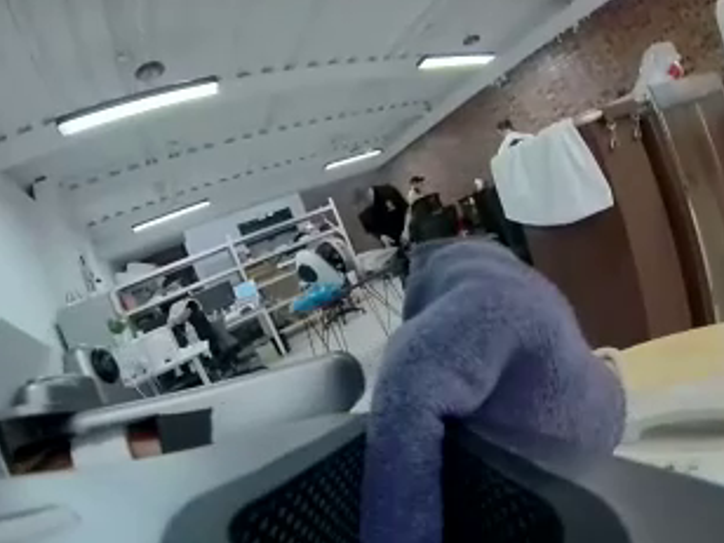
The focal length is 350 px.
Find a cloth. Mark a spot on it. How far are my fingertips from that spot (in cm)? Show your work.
Where the fingertips would meet: pixel (388, 405), depth: about 10.7 cm
Cloth: pixel (551, 179), depth: about 84.4 cm
Ahead = object depth - fingertip depth = 84.4 - 10.7 = 73.7 cm
Right of the fingertips: about 35.9 cm
Down from the fingertips: about -20.2 cm
Straight-line distance = sqrt(ahead^2 + right^2 + down^2) = sqrt(73.7^2 + 35.9^2 + (-20.2)^2) = 84.4 cm
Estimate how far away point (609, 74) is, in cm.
347.3
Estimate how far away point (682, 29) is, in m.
2.69
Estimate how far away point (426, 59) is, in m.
3.33
